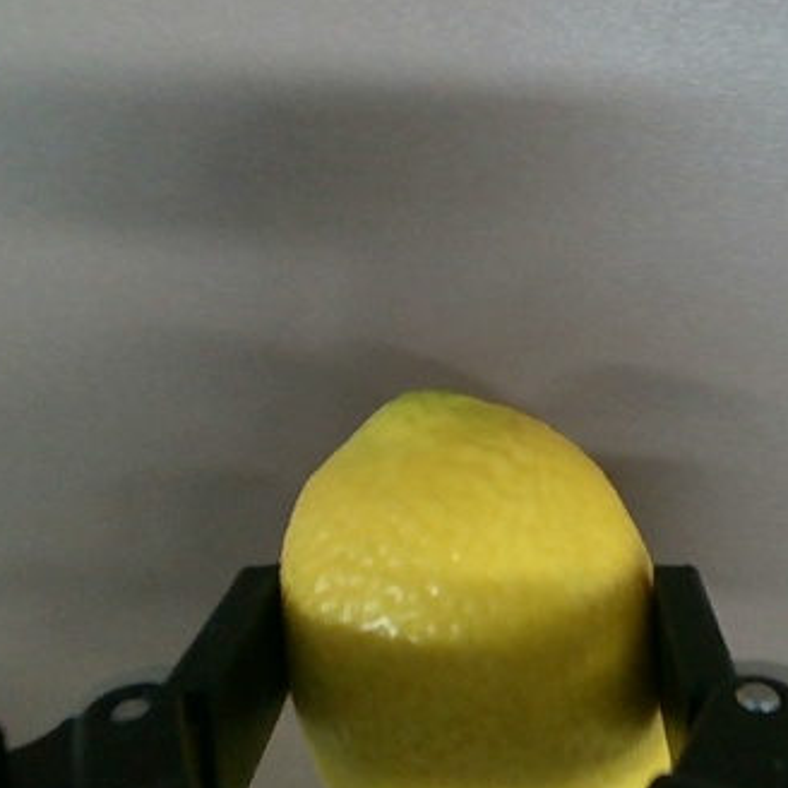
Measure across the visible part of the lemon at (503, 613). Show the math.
True size ≈ 5.6 cm
Edge pixels: (286, 633), (650, 601)
Apparent size = √((650 - 286)² + (633 - 601)²) = 365 px
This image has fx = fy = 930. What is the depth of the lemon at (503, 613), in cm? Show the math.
Depth = focal length · true size / apparent size = 930 · 5.6 / 365 = 14.3 cm
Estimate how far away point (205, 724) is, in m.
0.12
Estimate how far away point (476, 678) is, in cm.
12.9
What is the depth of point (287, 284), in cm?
17.6
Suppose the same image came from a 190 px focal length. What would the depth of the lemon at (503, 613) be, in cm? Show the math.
Depth = focal length · true size / apparent size = 190 · 5.6 / 365 = 2.9 cm
